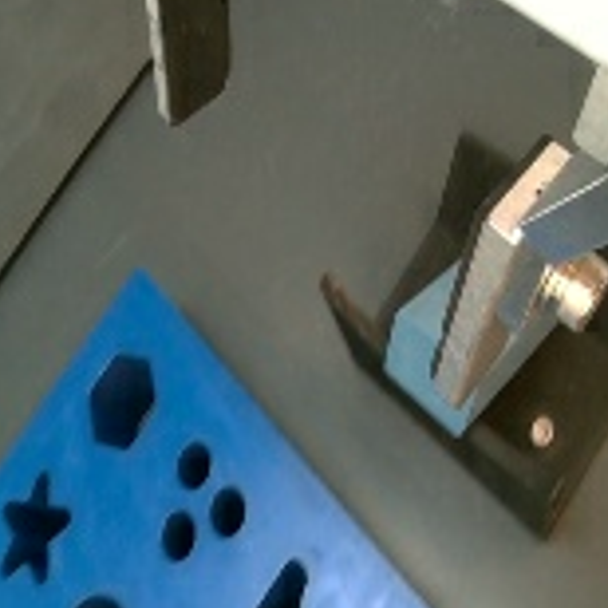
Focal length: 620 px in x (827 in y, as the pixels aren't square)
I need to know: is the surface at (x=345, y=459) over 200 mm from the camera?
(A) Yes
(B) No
(A)
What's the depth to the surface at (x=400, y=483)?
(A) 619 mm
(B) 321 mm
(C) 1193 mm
(B)
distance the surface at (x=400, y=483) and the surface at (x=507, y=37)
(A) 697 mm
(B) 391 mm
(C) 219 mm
(C)
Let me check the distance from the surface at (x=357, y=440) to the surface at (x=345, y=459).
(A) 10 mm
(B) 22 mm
(A)
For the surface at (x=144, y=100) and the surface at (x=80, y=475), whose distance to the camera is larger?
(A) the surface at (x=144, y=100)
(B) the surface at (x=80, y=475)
(A)
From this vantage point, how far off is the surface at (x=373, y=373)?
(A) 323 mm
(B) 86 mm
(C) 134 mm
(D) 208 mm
(A)
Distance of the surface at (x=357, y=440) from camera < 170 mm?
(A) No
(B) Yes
(A)
